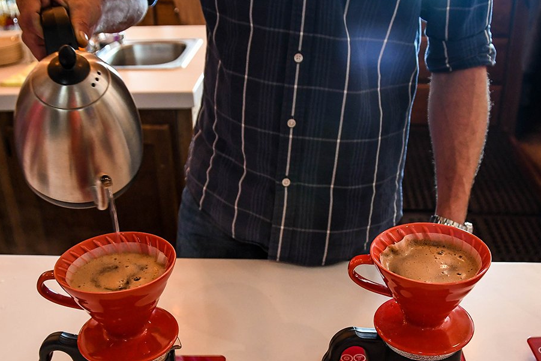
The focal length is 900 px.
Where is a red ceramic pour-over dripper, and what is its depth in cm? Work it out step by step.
Position in the image: (423, 300)
Edge pixels: (419, 223), (424, 354)
Apparent size = sqrt((424 - 419)^2 + (354 - 223)^2) = 131 px
Real size: about 12.4 cm
Depth = focal length * real size / apparent size = 900 * 12.4 / 131 = 85.2 cm
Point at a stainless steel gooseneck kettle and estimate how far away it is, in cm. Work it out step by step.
Position in the image: (75, 124)
Edge pixels: (54, 8), (90, 206)
Apparent size = sqrt((90 - 54)^2 + (206 - 8)^2) = 201 px
Real size: about 21.1 cm
Depth = focal length * real size / apparent size = 900 * 21.1 / 201 = 94.5 cm
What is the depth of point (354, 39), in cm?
113.8
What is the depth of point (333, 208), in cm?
122.3
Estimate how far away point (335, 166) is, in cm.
120.4
